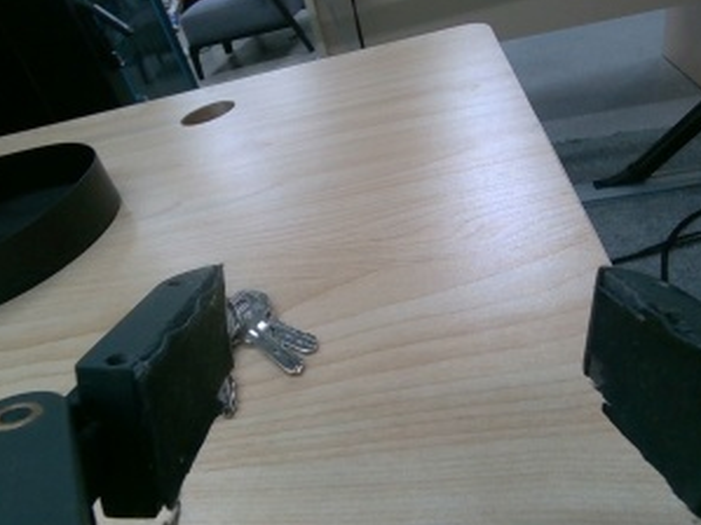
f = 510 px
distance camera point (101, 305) Roughly 24.6 cm.
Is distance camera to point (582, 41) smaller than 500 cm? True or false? True.
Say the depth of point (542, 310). Roughly 17.0 cm.
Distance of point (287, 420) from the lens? Roughly 16.1 cm.
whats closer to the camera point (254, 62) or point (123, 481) Point (123, 481).
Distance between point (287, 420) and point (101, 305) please Roughly 13.3 cm.
